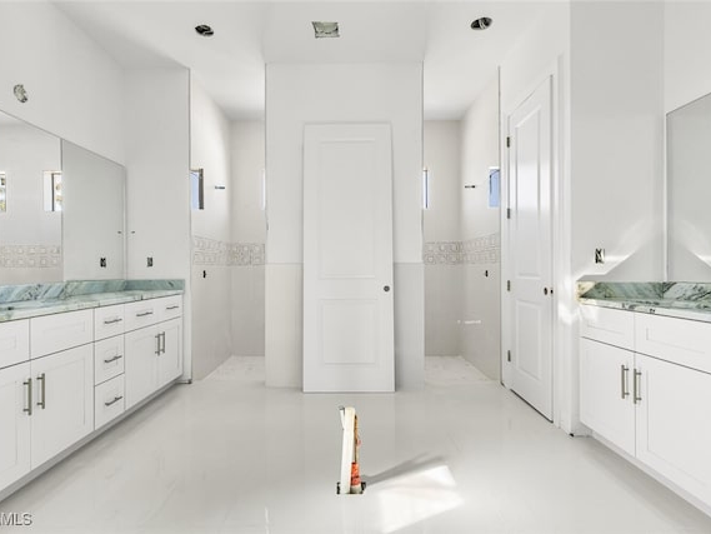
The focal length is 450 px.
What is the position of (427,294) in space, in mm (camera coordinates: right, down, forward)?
(863, 328, 5460)

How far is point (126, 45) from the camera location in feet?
11.9

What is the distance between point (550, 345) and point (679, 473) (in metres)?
1.22

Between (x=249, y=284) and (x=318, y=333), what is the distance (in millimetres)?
1950

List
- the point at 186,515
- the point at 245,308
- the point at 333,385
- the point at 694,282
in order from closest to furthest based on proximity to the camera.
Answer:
the point at 186,515 → the point at 694,282 → the point at 333,385 → the point at 245,308

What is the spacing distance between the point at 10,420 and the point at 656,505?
9.11ft

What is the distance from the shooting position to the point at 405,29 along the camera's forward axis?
135 inches

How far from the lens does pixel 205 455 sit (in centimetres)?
247

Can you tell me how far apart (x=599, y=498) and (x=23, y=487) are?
8.64 ft

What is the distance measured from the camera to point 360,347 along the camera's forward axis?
380 cm

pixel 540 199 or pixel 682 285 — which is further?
pixel 540 199

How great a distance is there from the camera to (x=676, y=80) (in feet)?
8.91

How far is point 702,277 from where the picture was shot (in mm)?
2538

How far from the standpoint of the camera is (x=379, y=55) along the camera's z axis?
3781 millimetres

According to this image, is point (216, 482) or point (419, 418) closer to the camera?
point (216, 482)

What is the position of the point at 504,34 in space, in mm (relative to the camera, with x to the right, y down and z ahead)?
(1141, -1787, 3526)

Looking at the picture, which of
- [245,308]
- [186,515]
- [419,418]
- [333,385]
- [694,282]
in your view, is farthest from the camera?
[245,308]

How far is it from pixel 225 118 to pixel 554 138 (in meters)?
3.72

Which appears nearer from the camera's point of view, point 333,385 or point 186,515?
point 186,515

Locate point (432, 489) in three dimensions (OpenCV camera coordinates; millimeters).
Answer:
(354, 1020, 2095)

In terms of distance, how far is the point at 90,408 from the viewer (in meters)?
2.53

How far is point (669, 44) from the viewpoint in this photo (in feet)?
9.11

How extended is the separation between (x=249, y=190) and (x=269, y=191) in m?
1.71
